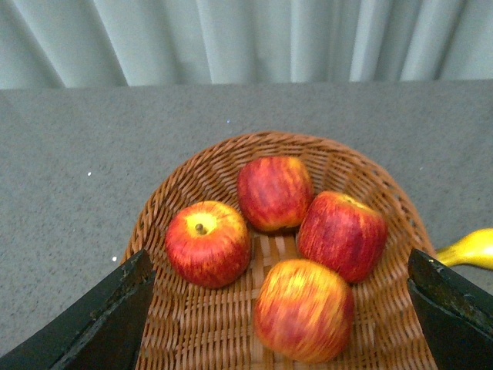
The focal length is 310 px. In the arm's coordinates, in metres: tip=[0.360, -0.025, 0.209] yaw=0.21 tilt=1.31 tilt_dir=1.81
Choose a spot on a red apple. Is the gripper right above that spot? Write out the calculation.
Red apple: pixel (303, 308)
Going straight down, the gripper lands: below the image
Error right in the image: about 0.019 m
Error up in the image: about 0.030 m
Image right, in the arm's axes = (cos(yaw), sin(yaw)) = (cos(0.21), sin(0.21)) = (0.978, 0.208)
Image up, in the arm's axes = (-sin(yaw), cos(yaw)) = (-0.208, 0.978)
Move = error right * image right + error up * image up = 0.019 * (0.978, 0.208) + 0.030 * (-0.208, 0.978) = (0.012, 0.033) m
Goal = tip + move = (0.360, -0.025) + (0.012, 0.033) = (0.372, 0.008) m
Length of the move = sqrt(0.012^2 + 0.033^2) = 0.035 m
Lined up (within 0.02 m)? 0.035 >= 0.02, so no
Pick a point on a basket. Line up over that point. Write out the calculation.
Basket: pixel (197, 327)
Going straight down, the gripper lands: below the image
Error right in the image: about -0.067 m
Error up in the image: about 0.046 m
Image right, in the arm's axes = (cos(yaw), sin(yaw)) = (cos(0.21), sin(0.21)) = (0.978, 0.208)
Image up, in the arm's axes = (-sin(yaw), cos(yaw)) = (-0.208, 0.978)
Move = error right * image right + error up * image up = -0.067 * (0.978, 0.208) + 0.046 * (-0.208, 0.978) = (-0.075, 0.031) m
Goal = tip + move = (0.360, -0.025) + (-0.075, 0.031) = (0.285, 0.006) m
Length of the move = sqrt((-0.075)^2 + 0.031^2) = 0.081 m
Lined up already (within 0.02 m)? 0.081 >= 0.02, so no
